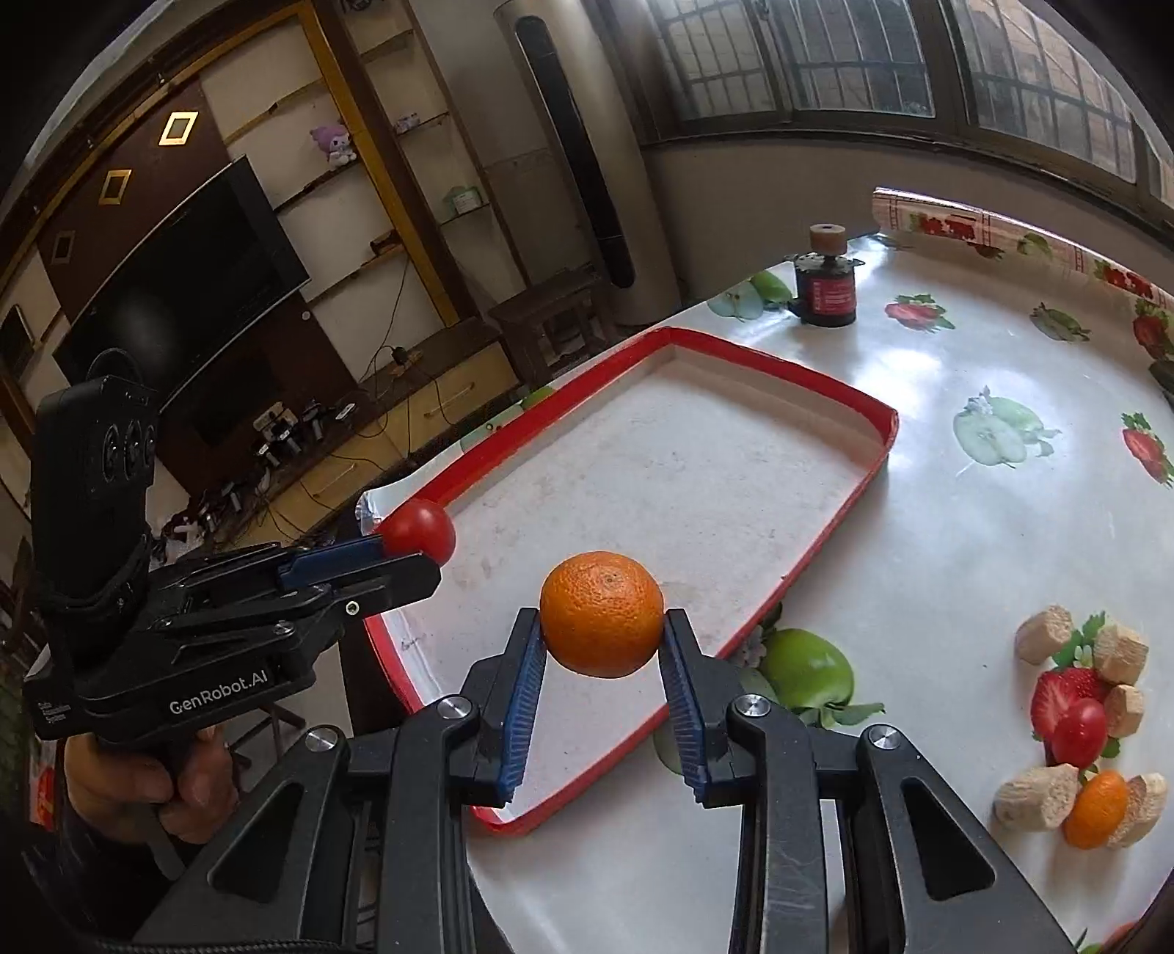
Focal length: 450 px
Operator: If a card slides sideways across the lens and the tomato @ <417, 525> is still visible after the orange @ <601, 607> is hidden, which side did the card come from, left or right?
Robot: right
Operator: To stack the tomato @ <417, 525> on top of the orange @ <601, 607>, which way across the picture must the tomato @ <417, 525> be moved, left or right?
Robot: right
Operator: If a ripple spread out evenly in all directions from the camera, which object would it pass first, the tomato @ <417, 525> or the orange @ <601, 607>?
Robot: the orange
